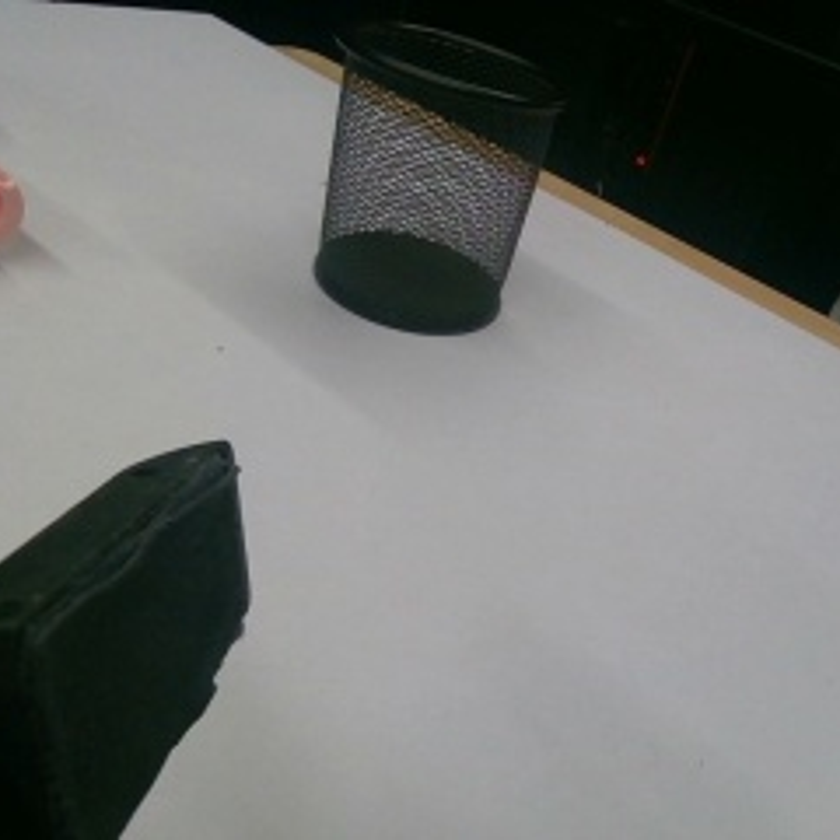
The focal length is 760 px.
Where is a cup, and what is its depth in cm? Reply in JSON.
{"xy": [449, 106], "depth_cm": 26.1}
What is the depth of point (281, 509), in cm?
21.2
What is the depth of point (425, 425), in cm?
26.2
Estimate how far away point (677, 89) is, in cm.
200.4
